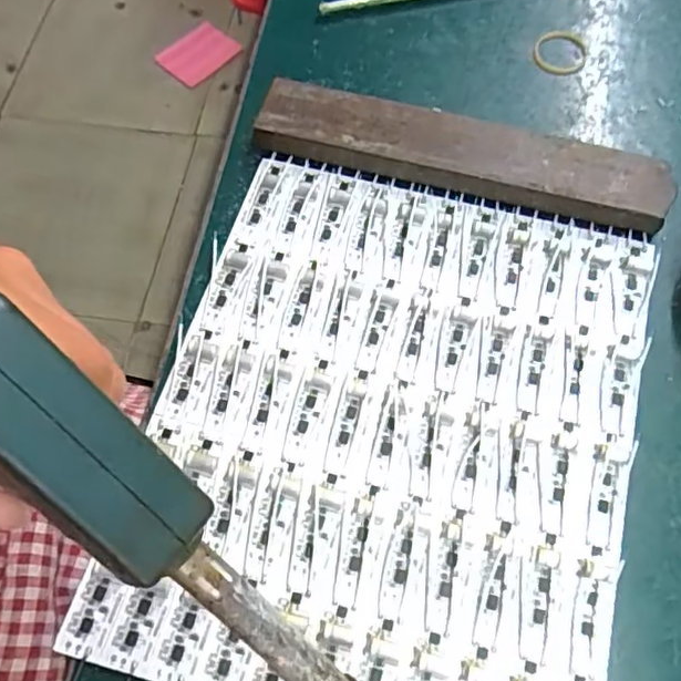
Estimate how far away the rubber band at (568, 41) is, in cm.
34.5
